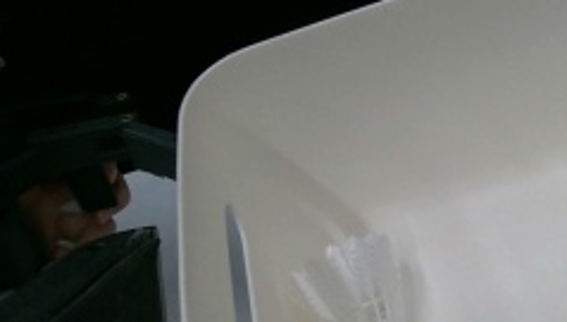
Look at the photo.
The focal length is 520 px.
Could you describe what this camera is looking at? The view is mostly filled by the smooth, pale inside of a container with a rounded corner, where a white, feathery object sits near the bottom of the frame. A thin grey strip stands out against the pale surface to its left. On the far left are dark green and black parts with what looks like part of a hand, and the background above is very dark.
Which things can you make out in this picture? A pale container, a white shuttlecock, a thin grey strip, dark equipment and part of a hand
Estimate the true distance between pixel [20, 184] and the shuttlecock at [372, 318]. 18.1 centimetres
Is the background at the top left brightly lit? No, it's almost black.
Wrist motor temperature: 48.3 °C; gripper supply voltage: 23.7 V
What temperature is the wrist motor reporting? 48.3 °C
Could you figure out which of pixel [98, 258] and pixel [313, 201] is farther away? pixel [313, 201]
